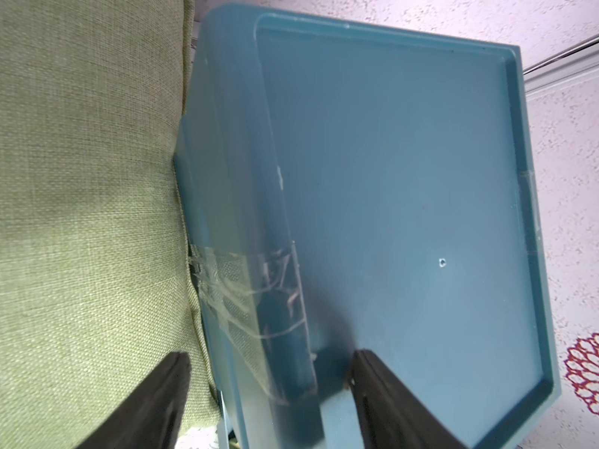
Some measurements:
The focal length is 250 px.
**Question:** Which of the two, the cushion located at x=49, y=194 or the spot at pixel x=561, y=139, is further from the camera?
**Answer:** the spot at pixel x=561, y=139

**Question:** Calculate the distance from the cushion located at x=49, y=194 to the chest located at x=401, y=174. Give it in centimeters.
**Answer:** around 17.6 centimetres

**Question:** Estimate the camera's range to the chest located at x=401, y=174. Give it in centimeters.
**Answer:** around 11.0 centimetres

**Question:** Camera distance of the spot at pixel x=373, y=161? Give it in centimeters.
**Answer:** around 10.2 centimetres

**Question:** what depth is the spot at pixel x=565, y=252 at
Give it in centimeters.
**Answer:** around 55.4 centimetres

